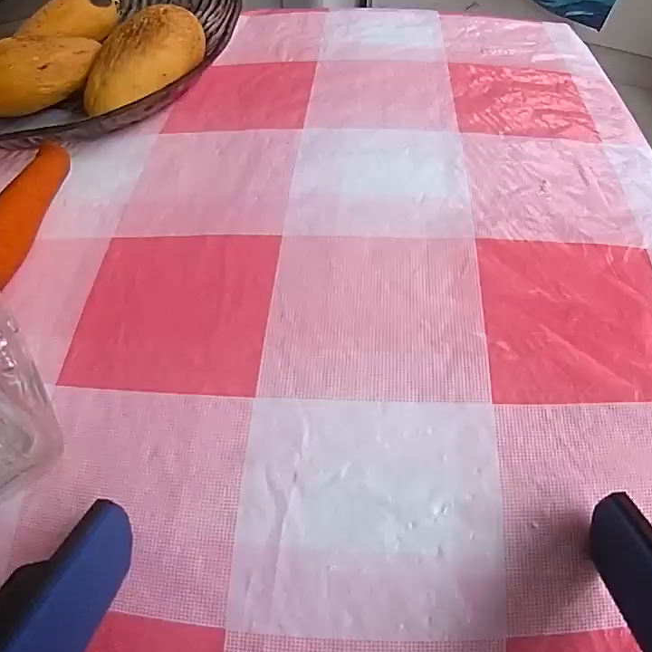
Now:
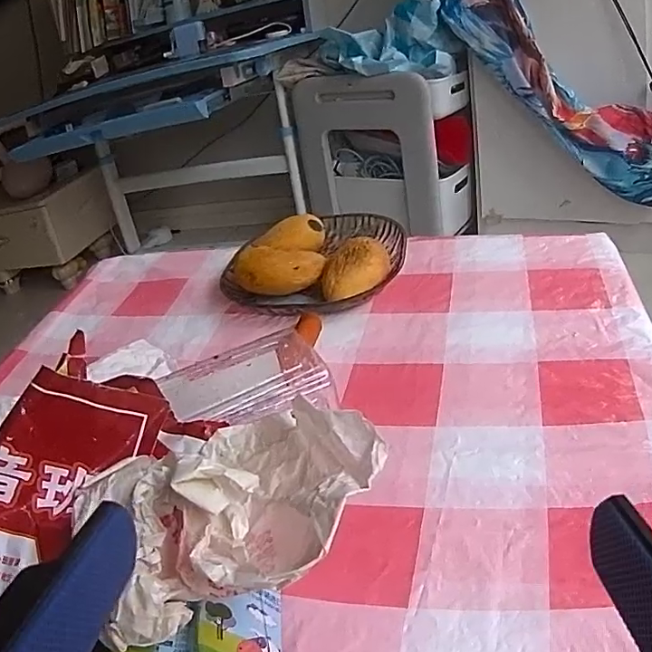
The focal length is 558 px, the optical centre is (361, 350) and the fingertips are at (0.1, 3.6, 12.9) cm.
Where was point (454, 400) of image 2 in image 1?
[298, 329]
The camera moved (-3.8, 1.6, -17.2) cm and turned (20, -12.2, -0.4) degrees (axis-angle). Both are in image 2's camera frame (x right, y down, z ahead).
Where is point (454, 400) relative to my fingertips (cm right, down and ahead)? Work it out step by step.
Same point in image 1: (298, 329)
Lens distortion: small
Corrected for the turn = (298, 329) rotated by (-20, 12.2, 0.4) degrees = (418, 530)
Parallax in y = 530 − 400 = 130 px
Pixels from centre = 530 − 350 = 180 px
Depth = (focal length × move down − pixels from centre × move ahead) ÷ parallax = (558 × 1.6 − 180 × (-17.2)) ÷ 130 = (892.8 − (-3096)) ÷ 130 = 3988.8 ÷ 130 = 30.7 cm
Right of the camera = (x − centre x) × depth ÷ focal length = (454 − 361) × 30.7 ÷ 558 = 5.1 cm
Down from the camera = (y − centre y) × depth ÷ focal length = (400 − 350) × 30.7 ÷ 558 = 2.8 cm
From the fingertips = (right, down, depth) − fingertips = (5.1, 2.8, 30.7) − (0.1, 3.6, 12.9) = (5.0, -0.8, 17.8) cm
Between the fingers? no
